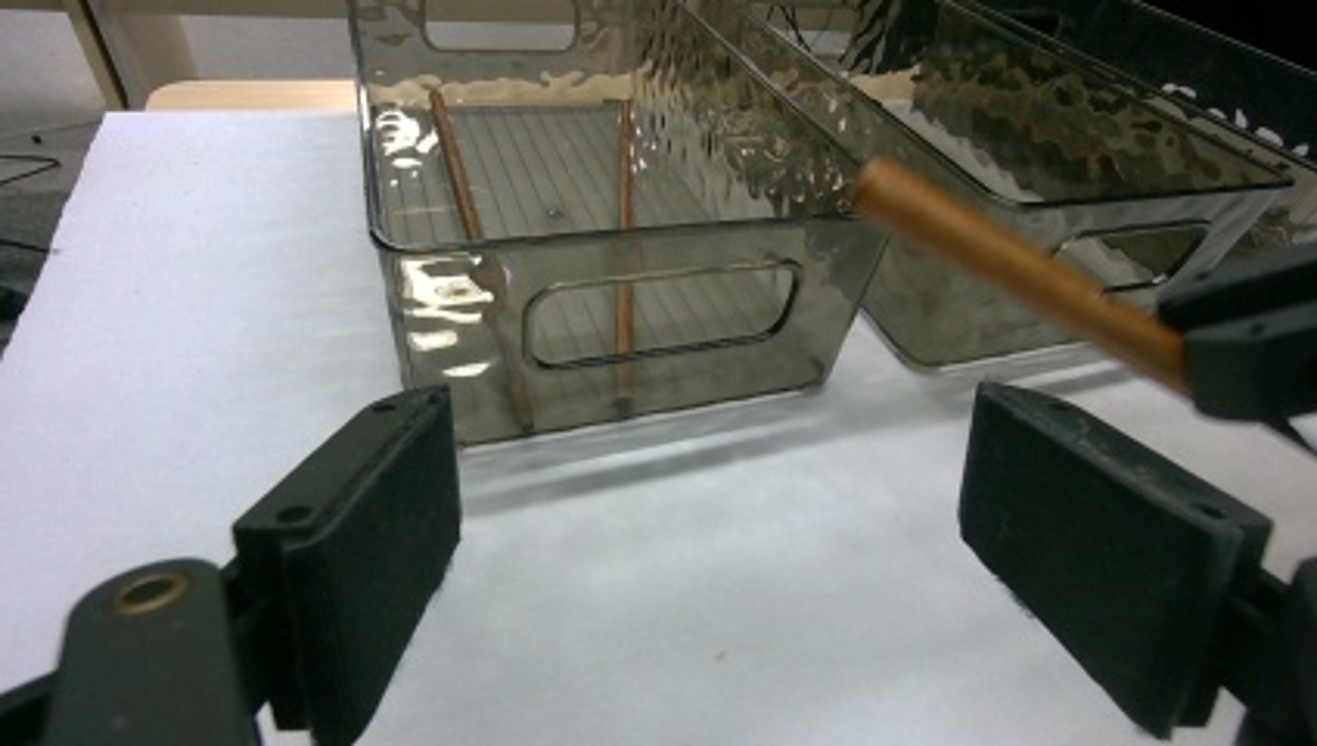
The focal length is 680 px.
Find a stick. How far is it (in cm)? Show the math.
Pixel: (902, 203)
Endpoints: (858, 177), (1183, 361)
Size in the image = √((1183 − 858)² + (361 − 177)²) = 373 px
True size ≈ 8.2 cm
Distance = focal length × true size ÷ size in the image = 680 × 8.2 ÷ 373 = 14.9 cm
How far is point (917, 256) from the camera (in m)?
0.25
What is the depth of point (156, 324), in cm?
23.4
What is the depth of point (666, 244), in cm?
17.8
